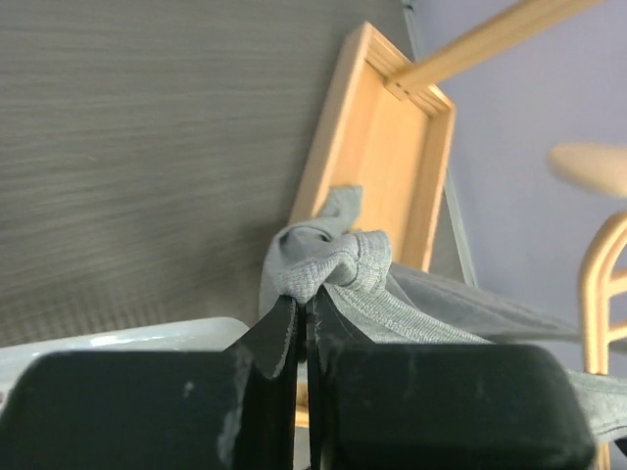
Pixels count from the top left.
point (x=567, y=224) depth value (cm): 69.1
z offset point (x=576, y=130) from point (x=435, y=428) (cm): 61.3
measured distance point (x=300, y=318) to point (x=88, y=347) (cm): 25.5
camera distance difference point (x=88, y=347) vs point (x=300, y=318) (cm): 18.1
viewer distance to point (x=170, y=152) (cm): 44.7
distance from camera to point (x=281, y=107) (cm): 54.4
distance from point (x=435, y=428) to point (x=170, y=152) (cm): 46.7
